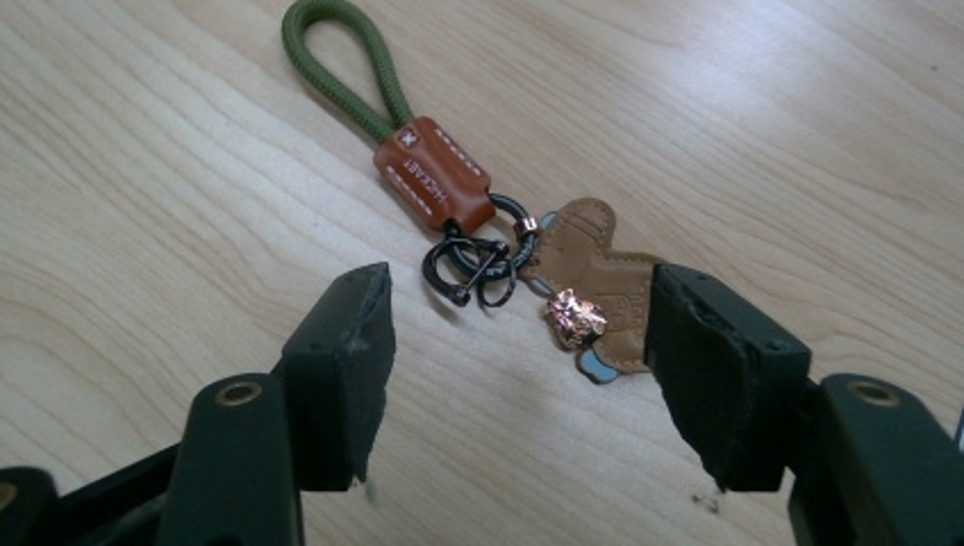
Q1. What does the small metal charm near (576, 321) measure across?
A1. 0.6 in

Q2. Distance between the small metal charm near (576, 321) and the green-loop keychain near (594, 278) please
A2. 0.6 in

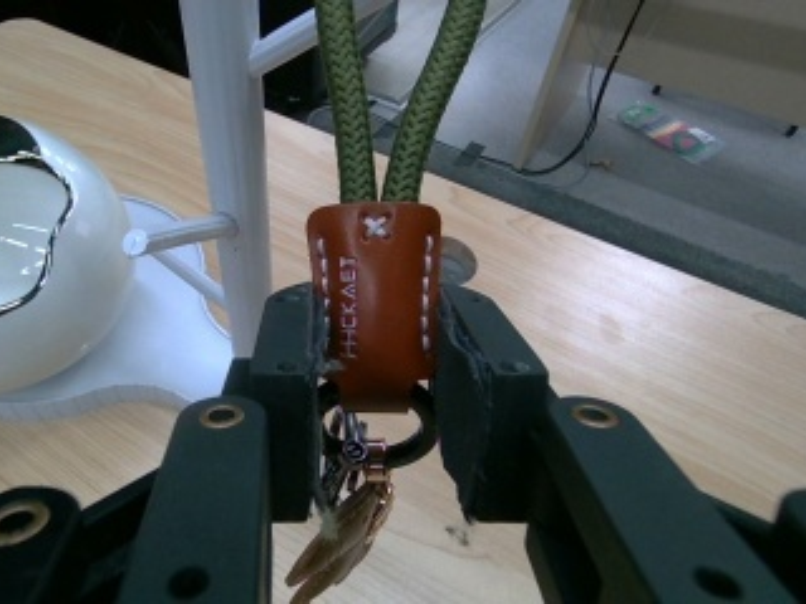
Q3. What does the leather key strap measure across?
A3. 0.8 in

